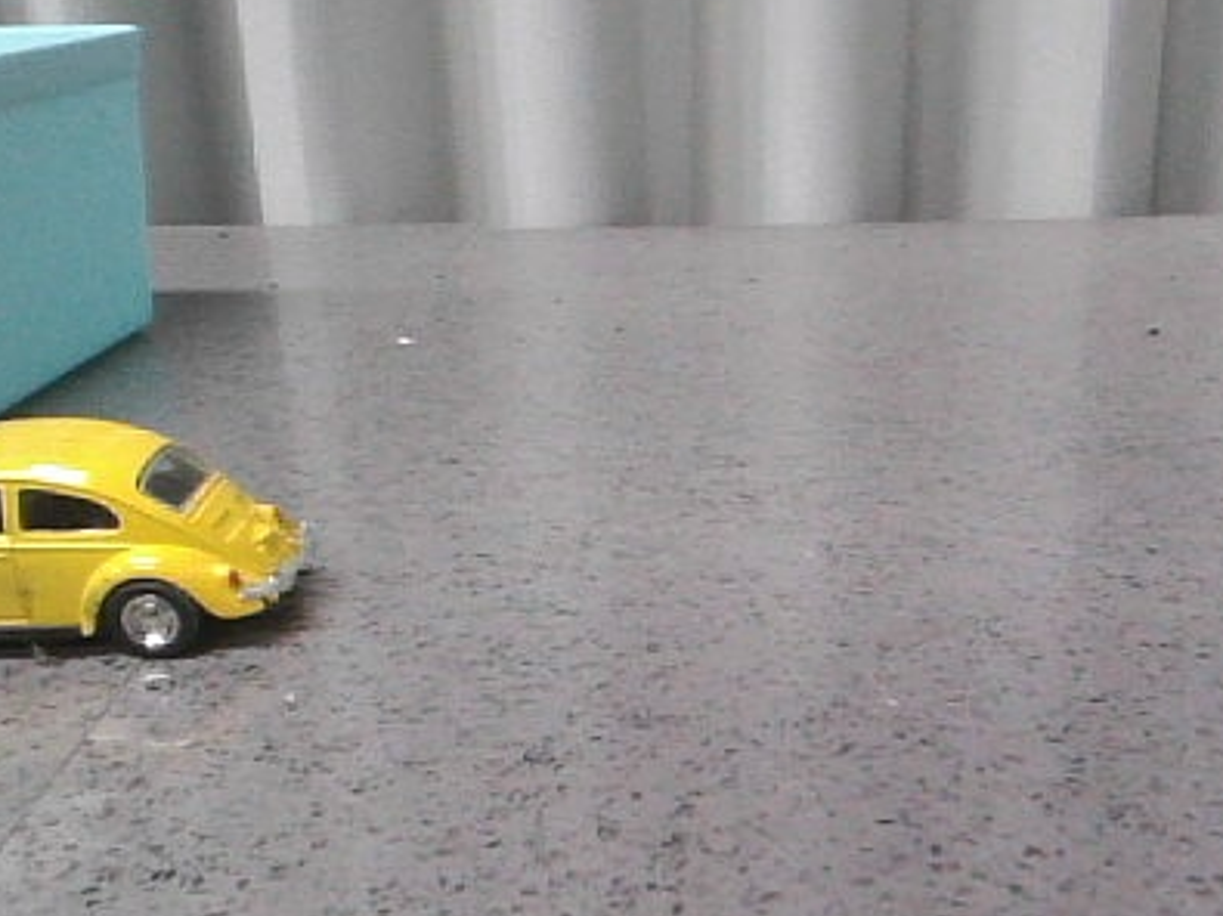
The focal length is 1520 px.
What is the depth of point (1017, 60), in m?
0.715
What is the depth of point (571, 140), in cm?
71.0
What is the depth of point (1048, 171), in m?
0.712
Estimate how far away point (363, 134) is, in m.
0.734
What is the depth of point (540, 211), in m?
0.720
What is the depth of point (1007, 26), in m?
0.717
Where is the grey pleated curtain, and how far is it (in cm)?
(329, 35), 70.8 cm
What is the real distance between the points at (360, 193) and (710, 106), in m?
0.184
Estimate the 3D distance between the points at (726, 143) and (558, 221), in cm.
11.7
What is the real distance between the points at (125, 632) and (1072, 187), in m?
0.534
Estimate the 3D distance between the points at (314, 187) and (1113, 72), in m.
0.377
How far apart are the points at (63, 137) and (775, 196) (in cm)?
34.0
